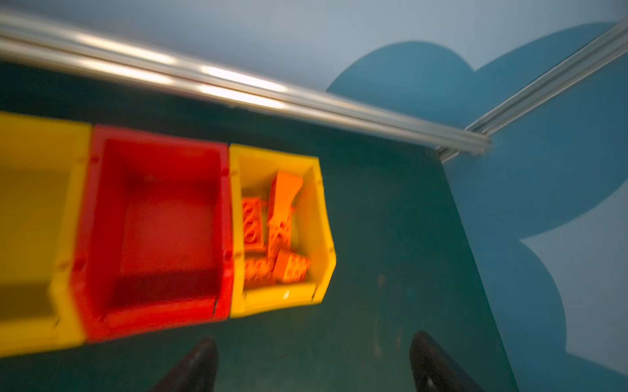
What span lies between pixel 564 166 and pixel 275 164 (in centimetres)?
57.1

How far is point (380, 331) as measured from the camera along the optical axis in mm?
347

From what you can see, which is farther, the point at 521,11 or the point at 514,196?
the point at 514,196

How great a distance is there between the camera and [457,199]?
59.0 cm

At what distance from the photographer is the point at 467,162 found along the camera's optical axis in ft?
1.91

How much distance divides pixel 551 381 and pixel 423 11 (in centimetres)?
67.3

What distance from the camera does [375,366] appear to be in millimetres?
322

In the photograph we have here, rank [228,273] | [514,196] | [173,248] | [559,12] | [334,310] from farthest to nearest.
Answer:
[514,196], [559,12], [334,310], [173,248], [228,273]

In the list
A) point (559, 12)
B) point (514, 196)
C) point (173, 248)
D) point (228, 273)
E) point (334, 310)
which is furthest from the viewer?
point (514, 196)

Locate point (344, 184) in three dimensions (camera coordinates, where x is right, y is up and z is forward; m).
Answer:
(0.056, 0.018, 0.423)

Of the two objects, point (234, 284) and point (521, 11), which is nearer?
point (234, 284)

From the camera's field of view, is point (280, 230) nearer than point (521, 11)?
Yes

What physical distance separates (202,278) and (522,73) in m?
0.66

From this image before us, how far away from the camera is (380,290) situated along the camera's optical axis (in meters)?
0.38

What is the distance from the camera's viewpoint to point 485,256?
0.53 metres

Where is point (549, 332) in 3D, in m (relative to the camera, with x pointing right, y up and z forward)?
(0.479, -0.258, 0.438)

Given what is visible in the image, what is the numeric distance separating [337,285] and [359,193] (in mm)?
171

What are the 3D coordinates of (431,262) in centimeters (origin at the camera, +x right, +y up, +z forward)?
(24.1, -12.8, 45.2)

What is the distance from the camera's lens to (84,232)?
0.18 m

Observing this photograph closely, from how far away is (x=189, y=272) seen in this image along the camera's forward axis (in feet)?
0.86

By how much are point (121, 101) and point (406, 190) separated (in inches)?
20.04

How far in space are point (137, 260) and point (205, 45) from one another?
0.26 meters

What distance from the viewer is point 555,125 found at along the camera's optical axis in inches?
18.53
